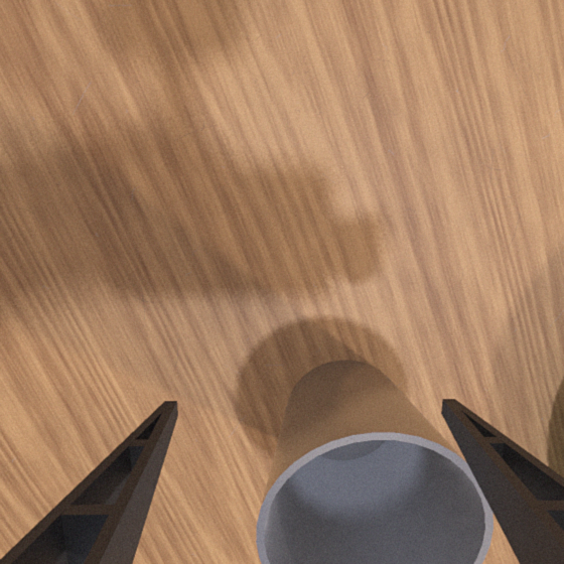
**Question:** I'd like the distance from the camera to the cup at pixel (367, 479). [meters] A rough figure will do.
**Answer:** The cup at pixel (367, 479) sits about 0.25 meters away.

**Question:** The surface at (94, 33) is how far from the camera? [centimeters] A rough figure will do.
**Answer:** About 20 centimeters.

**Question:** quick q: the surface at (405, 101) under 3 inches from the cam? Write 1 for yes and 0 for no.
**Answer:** 0

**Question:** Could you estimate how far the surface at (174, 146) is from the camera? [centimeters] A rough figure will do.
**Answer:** Around 22 centimeters.

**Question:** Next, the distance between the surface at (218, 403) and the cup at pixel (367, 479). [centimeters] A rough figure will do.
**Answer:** ~9 centimeters

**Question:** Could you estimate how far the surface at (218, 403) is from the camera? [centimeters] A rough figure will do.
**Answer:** That's 25 centimeters.

